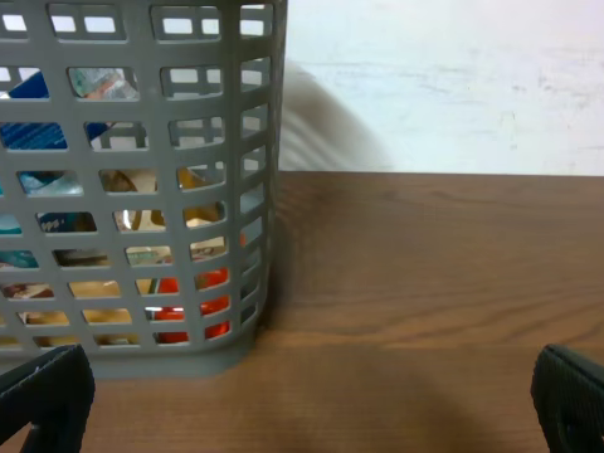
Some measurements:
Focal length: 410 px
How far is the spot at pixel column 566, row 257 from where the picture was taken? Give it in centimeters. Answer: Looks like 41.9 centimeters.
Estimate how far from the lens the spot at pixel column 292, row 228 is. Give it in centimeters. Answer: It's about 48.2 centimeters away.
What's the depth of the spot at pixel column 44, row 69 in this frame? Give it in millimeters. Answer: Looks like 166 millimeters.
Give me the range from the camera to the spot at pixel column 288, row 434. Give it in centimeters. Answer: I'd say 26.2 centimeters.
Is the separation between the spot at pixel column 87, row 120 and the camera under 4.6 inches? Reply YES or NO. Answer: NO.
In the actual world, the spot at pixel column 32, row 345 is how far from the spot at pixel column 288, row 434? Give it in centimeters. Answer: Estimated: 16.8 centimeters.
